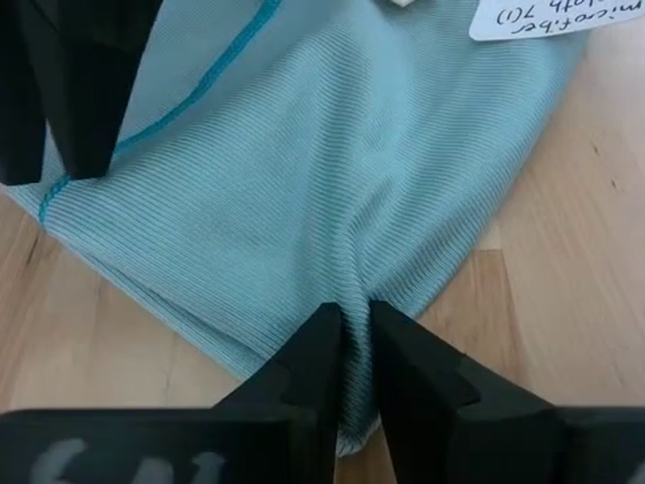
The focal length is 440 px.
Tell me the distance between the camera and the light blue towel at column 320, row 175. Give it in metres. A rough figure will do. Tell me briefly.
Approximately 0.12 metres.
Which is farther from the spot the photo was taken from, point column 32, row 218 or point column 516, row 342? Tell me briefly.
Point column 32, row 218, it's more distant.
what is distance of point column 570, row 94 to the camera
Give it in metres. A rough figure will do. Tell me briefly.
I'd say 0.13 metres.
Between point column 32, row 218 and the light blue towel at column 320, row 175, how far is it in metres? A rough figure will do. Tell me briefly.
Straight line: 0.09 metres.
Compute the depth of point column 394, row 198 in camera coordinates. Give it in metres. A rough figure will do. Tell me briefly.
Estimated at 0.12 metres.
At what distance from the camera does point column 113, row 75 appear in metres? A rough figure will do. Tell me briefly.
About 0.11 metres.
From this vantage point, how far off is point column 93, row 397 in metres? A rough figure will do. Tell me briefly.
The depth is 0.10 metres.
